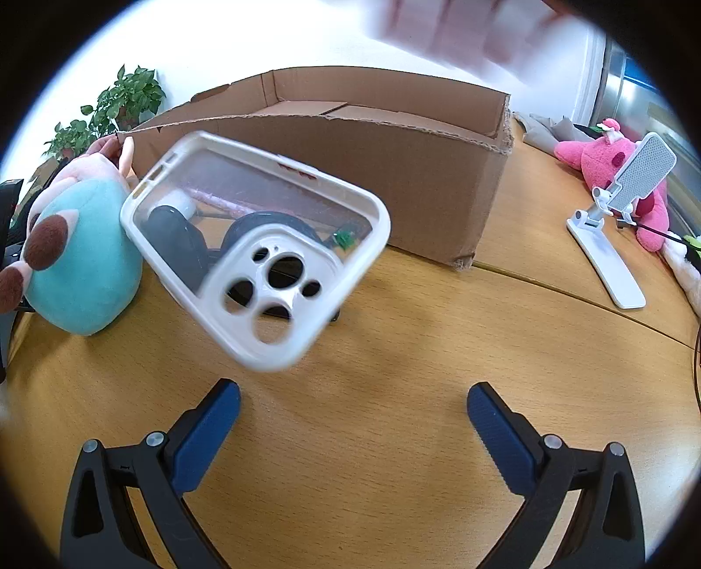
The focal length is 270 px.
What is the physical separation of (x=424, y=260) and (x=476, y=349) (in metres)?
0.07

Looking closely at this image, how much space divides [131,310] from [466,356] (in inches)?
8.88

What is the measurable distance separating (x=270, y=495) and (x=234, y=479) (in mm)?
18

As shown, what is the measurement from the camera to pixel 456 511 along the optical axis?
84 millimetres

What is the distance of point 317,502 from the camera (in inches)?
3.55

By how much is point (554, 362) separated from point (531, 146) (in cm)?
49.2

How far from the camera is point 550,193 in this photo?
0.837ft

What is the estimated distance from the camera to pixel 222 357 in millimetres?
132

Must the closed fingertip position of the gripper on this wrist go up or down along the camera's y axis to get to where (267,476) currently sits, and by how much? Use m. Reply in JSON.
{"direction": "down", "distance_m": 0.040}

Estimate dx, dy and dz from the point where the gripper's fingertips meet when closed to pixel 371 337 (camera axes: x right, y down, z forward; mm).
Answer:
(9, -18, 10)

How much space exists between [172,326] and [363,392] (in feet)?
0.41

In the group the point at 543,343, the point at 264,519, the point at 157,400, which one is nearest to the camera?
the point at 264,519

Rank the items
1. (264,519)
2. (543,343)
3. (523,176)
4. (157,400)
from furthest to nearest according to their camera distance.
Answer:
(523,176)
(543,343)
(157,400)
(264,519)

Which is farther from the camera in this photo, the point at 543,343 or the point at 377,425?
the point at 543,343

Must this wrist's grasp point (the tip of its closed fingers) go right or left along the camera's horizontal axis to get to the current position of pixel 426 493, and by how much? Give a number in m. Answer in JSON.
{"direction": "right", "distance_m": 0.031}

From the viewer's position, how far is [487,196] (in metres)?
0.11

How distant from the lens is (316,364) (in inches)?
5.13

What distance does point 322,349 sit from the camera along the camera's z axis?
0.444 ft

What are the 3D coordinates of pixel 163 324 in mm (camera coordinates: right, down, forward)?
(-122, 15, 143)

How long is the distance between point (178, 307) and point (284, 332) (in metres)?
0.08

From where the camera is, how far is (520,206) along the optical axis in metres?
0.22

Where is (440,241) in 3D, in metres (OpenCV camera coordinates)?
(0.051, -0.035, 0.146)

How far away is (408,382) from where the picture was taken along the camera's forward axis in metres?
0.12

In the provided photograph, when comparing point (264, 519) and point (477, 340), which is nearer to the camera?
point (264, 519)

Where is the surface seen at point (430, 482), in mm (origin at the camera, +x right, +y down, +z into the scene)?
(34, 78, 94)

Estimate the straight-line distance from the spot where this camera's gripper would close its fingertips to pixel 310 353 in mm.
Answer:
25
